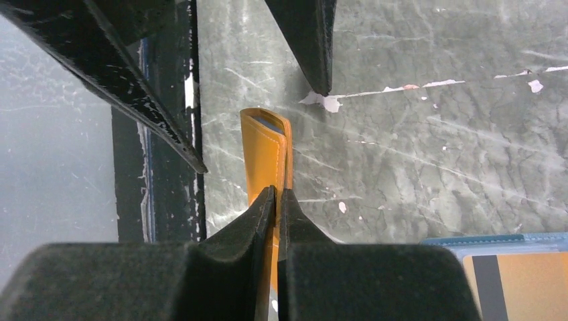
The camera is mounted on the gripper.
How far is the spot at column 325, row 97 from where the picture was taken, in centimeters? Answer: 22.6 centimeters
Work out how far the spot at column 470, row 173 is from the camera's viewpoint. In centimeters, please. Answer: 18.6 centimeters
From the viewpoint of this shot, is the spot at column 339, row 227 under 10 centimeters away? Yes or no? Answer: no
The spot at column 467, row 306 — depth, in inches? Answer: 1.2 inches
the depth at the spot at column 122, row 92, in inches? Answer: 4.4 inches
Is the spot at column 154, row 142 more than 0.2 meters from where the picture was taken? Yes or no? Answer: yes
